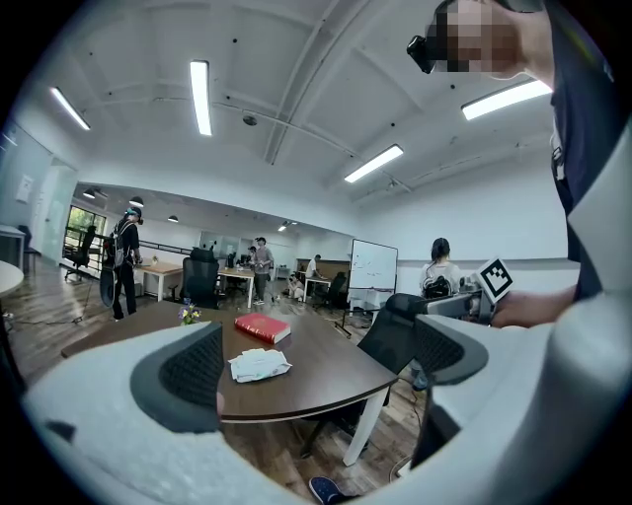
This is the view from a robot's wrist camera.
Say whether the pack @ (x=259, y=365) is located less than 0.6 ft from the camera that shot this.

No

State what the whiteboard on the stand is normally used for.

It is normally used for writing and drawing notes with erasable markers.

Depth of the surface at (x=226, y=229) from the viewer? [feet]

Approximately 17.3 ft

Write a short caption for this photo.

A wide-angle view of an open office with several people, desks and black chairs.

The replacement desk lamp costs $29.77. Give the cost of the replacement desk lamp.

The replacement desk lamp costs $29.77.

Tell me the distance from the camera to the surface at (x=275, y=153). [feet]

Approximately 9.3 ft

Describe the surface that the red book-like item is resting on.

It is resting on a dark brown tabletop.

